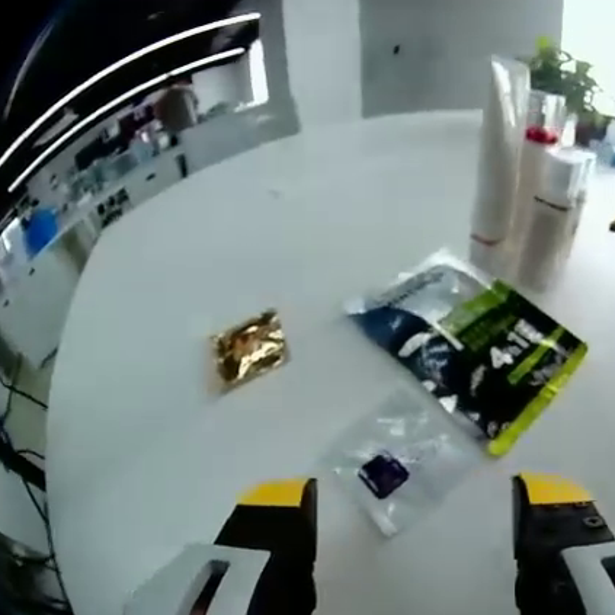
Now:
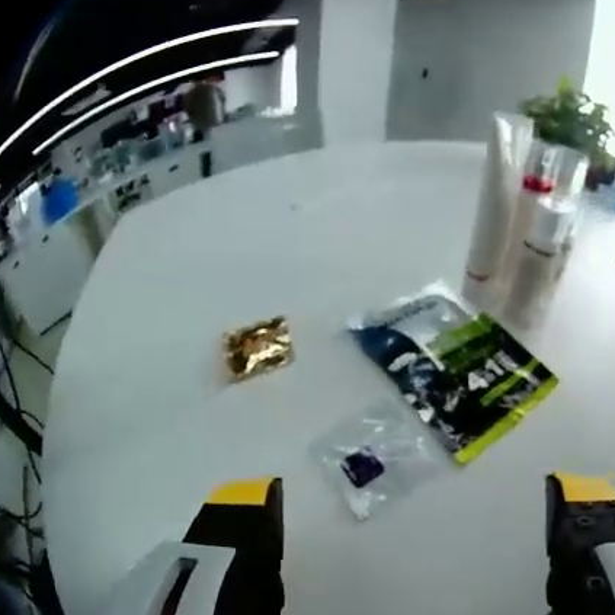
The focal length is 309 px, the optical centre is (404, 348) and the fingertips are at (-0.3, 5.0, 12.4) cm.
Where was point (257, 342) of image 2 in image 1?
[248, 342]
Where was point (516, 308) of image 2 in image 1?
[532, 271]
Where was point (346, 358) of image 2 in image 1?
[350, 347]
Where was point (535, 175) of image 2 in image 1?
[537, 125]
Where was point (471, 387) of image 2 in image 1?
[495, 365]
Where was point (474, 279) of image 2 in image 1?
[483, 244]
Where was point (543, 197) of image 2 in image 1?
[548, 148]
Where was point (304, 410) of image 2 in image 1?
[308, 414]
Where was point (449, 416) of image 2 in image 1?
[475, 402]
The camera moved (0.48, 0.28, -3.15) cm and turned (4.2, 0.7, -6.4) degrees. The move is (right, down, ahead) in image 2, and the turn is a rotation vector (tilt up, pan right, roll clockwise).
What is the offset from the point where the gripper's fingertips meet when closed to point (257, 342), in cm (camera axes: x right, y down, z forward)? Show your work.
Same point in image 1: (248, 342)
Lens distortion: too large to triangulate
Depth by eye ≈ 25.3 cm
Right of the camera ≈ -13.1 cm
Down from the camera ≈ -0.5 cm
Offset = (right, down, depth) - fingertips = (-13.1, -0.5, 25.3) - (-0.3, 5.0, 12.4) = (-12.8, -5.5, 12.9) cm
Is that point where the fingertips would close? no
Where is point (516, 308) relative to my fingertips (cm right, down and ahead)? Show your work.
Same point in image 1: (532, 271)
Lens distortion: too large to triangulate
Depth by eye ≈ 28.0 cm
Right of the camera ≈ 10.7 cm
Down from the camera ≈ -3.7 cm
Offset = (right, down, depth) - fingertips = (10.7, -3.7, 28.0) - (-0.3, 5.0, 12.4) = (11.0, -8.7, 15.6) cm
Is that point where the fingertips would close? no
